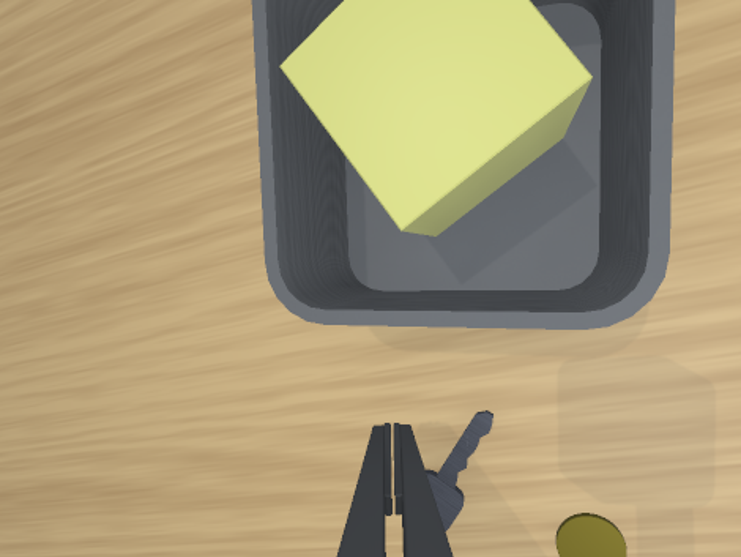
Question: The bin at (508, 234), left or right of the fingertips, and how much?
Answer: 41 millimetres to the right.

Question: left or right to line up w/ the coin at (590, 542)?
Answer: Right.

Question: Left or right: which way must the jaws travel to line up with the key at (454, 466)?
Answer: Right.

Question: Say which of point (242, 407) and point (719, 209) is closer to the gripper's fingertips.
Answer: Point (242, 407).

